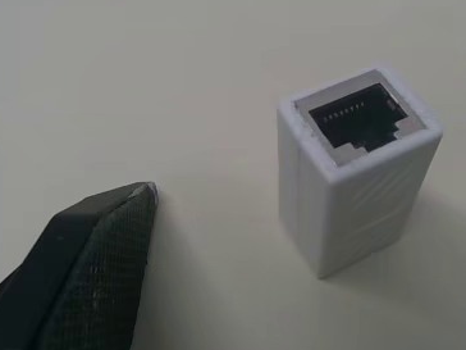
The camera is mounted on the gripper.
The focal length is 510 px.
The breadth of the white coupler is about 3.1 cm.
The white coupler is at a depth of 7.2 cm.
